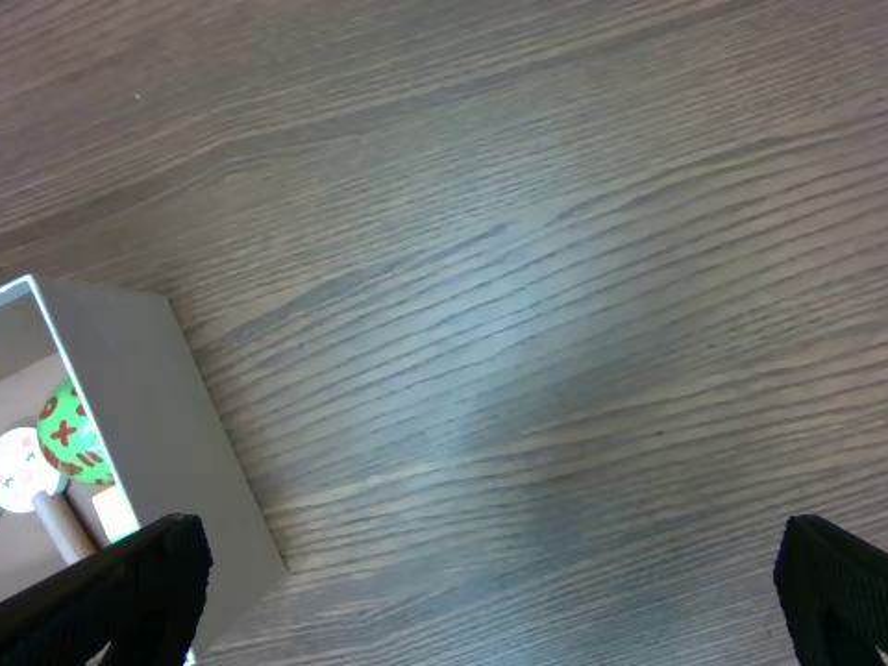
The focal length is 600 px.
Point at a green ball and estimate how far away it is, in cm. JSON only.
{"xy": [71, 444], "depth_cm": 29.9}
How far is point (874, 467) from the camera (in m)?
0.33
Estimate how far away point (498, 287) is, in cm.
35.3
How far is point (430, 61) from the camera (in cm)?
36.1
